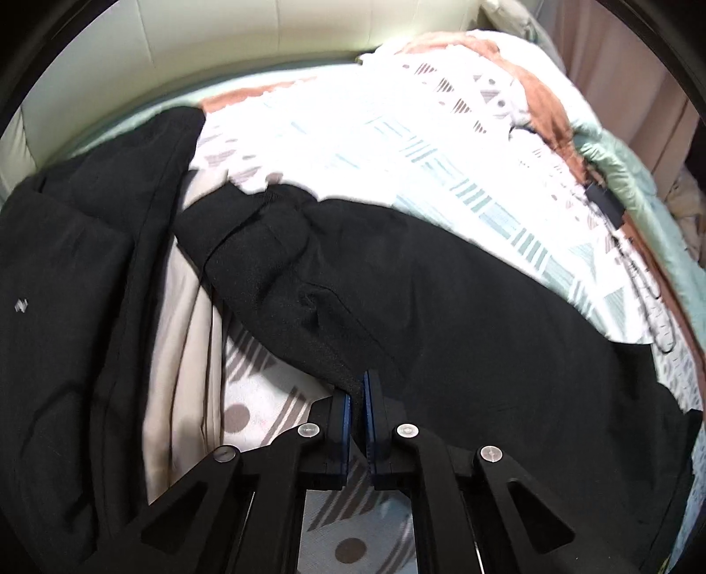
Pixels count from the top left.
### Estimate depth: the patterned bedsheet located at column 353, row 132. Answer in a sentence.
The distance from the camera to the patterned bedsheet located at column 353, row 132 comes out to 24.5 cm.

### 10 cm — is the point at column 376, row 250 closer than that to the camera?
no

### I need to know which is nearer the camera, the point at column 533, row 107 or the point at column 473, row 358. Answer in a sentence.
The point at column 533, row 107 and the point at column 473, row 358 differ in depth, and the closer of them is the point at column 473, row 358.

### Report the depth value at the point at column 266, row 307. Answer in a sentence.
The distance between the lens and the point at column 266, row 307 is 12.1 cm.

